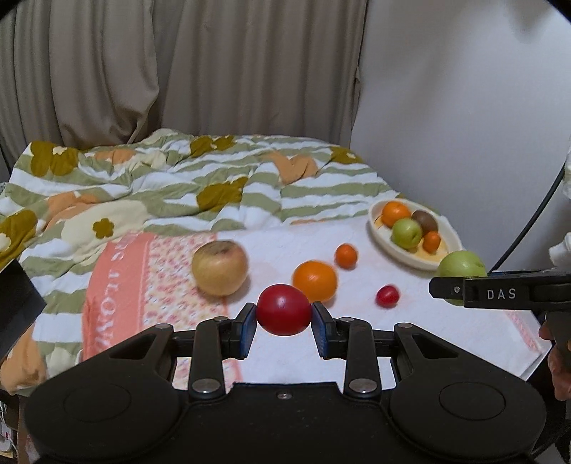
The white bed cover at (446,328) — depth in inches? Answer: 13.0 inches
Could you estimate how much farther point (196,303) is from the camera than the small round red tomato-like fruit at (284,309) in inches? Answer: 7.3 inches
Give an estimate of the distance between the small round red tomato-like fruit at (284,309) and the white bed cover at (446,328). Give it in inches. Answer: 12.6 inches
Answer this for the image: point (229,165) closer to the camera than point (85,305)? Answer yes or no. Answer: No
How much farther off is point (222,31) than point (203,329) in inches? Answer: 35.2 inches
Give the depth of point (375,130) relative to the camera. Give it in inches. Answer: 50.3 inches
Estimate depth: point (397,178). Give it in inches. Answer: 47.7 inches
